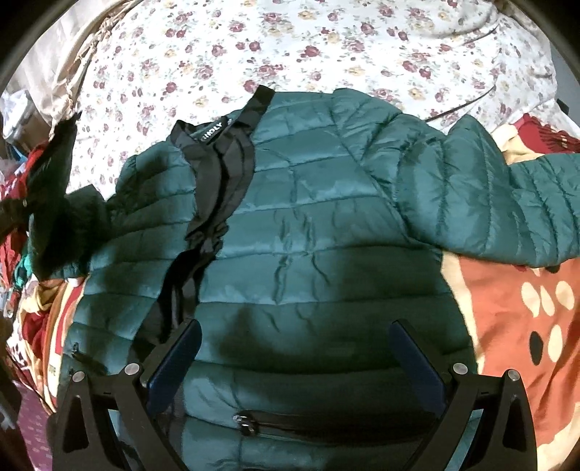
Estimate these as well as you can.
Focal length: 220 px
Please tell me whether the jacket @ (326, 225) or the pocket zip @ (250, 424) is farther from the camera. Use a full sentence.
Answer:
Looking at the jacket @ (326, 225) and the pocket zip @ (250, 424), the one further back is the jacket.
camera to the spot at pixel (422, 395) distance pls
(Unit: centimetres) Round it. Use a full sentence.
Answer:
The depth of the spot at pixel (422, 395) is 7 cm.
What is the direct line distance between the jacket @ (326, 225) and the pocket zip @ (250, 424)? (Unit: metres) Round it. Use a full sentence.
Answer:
Measured point to point, the jacket @ (326, 225) and the pocket zip @ (250, 424) are 0.16 m apart.
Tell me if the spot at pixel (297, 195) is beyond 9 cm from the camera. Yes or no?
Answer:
yes
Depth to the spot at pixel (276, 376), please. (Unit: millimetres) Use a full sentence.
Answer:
The camera sees the spot at pixel (276, 376) at a depth of 122 mm.
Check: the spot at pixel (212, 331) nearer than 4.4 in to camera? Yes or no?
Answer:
no
